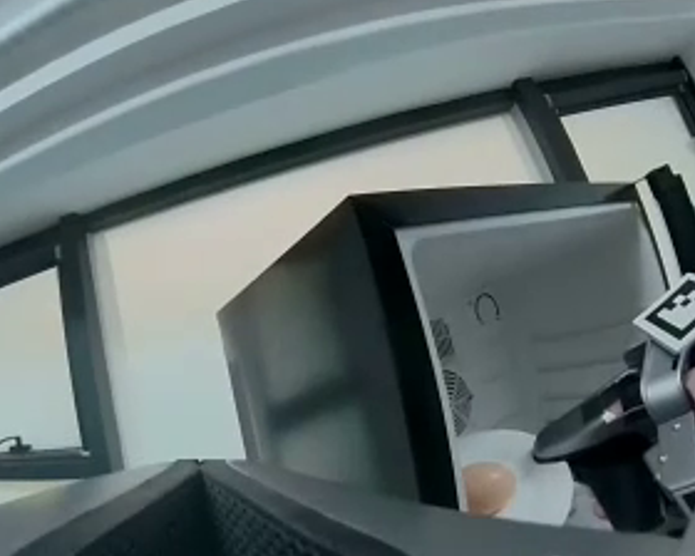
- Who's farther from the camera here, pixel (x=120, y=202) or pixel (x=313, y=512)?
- Pixel (x=120, y=202).
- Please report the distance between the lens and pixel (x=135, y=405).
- About 104.5 cm.
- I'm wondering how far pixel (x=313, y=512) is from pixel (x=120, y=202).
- About 131.7 cm.
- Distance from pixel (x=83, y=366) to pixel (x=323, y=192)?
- About 98.2 cm.
